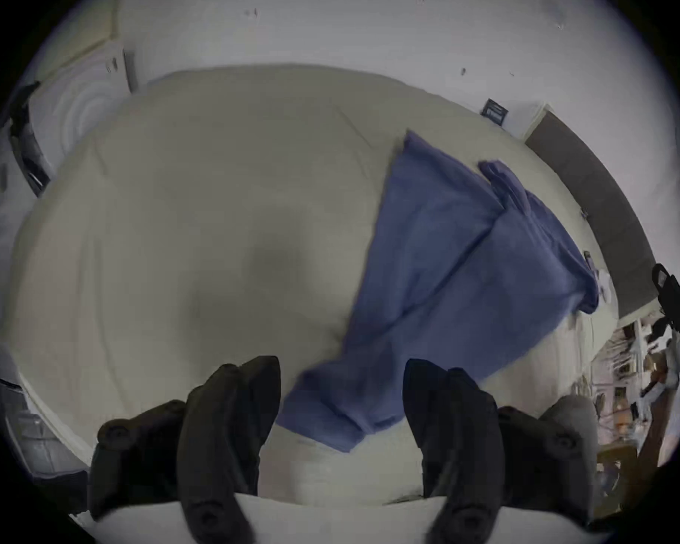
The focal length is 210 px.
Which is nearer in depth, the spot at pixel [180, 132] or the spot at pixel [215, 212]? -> spot at pixel [215, 212]
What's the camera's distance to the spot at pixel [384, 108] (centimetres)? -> 31.2
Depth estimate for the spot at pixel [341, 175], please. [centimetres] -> 19.6
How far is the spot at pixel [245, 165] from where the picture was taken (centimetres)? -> 17.8
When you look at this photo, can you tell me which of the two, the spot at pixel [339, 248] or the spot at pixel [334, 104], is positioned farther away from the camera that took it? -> spot at pixel [334, 104]
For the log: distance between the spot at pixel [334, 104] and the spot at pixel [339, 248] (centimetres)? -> 28.1
